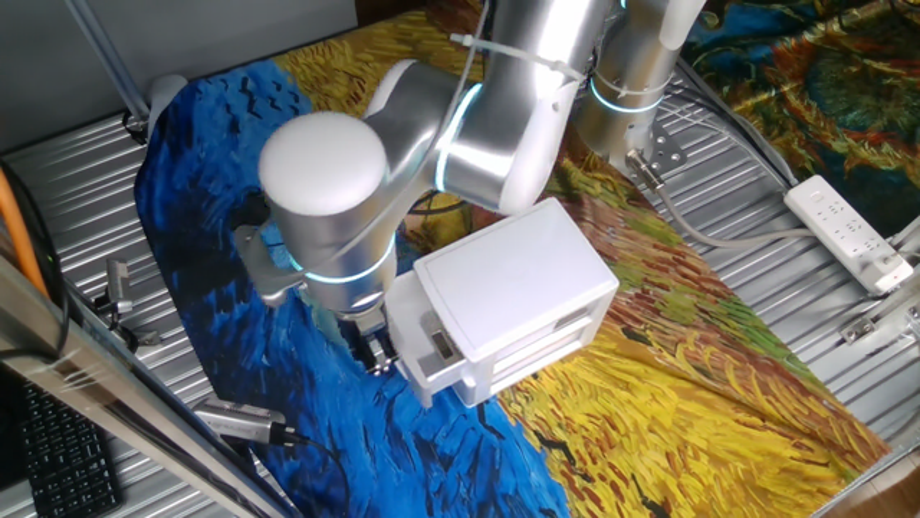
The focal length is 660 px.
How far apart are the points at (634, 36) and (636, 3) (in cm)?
5.9
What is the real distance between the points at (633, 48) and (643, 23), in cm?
4.7
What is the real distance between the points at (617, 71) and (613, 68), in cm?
0.9
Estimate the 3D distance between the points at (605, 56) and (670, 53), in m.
0.100
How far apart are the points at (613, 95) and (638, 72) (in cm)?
6.8
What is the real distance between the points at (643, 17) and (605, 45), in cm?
10.5
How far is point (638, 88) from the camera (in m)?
1.049
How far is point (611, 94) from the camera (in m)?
1.080
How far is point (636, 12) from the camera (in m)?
0.942
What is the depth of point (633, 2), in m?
0.929
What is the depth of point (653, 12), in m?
0.920
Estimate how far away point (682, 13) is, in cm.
90.3
